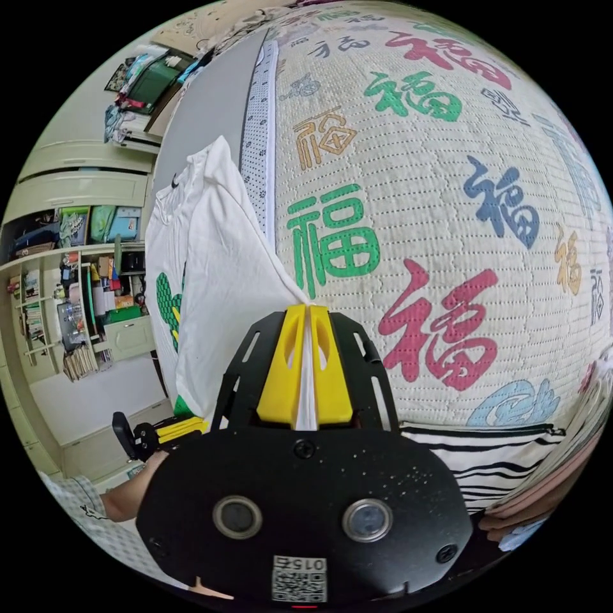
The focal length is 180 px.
I need to know which is nearer the camera, the spot at x=451, y=201 or the spot at x=415, y=365.
Answer:
Looks like the spot at x=451, y=201.
Tell me the distance from the viewpoint to the spot at x=189, y=176.
Answer:
0.211 m from the camera.
Looking at this photo, is the spot at x=296, y=207 or the spot at x=184, y=230 farther from where the picture was taken?
Answer:
My answer is the spot at x=184, y=230.
Tell me how far into the scene the spot at x=417, y=363 sits, measured from the camera.
Answer:
Approximately 0.129 m.
What's the range from the camera to the spot at x=301, y=181?
Answer:
It's 0.149 m away.
